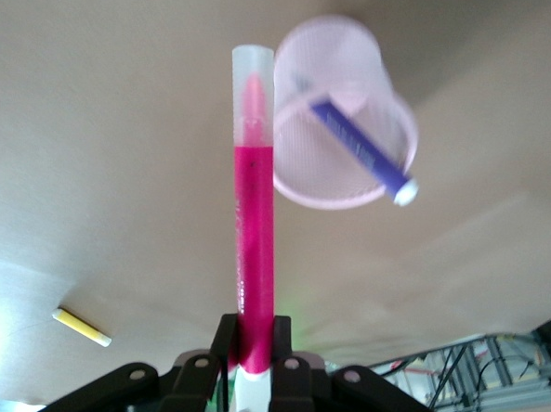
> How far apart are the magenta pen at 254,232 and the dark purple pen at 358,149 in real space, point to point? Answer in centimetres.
My estimate is 8.8 cm.
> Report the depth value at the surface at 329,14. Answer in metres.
That's 0.239 m.
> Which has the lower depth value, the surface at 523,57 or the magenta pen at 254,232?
The magenta pen at 254,232 sits closer.
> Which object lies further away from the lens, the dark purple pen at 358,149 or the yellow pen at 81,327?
My answer is the yellow pen.
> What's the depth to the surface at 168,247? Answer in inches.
About 17.4 in from the camera.
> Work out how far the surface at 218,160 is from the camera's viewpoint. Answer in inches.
Looks like 13.2 in.
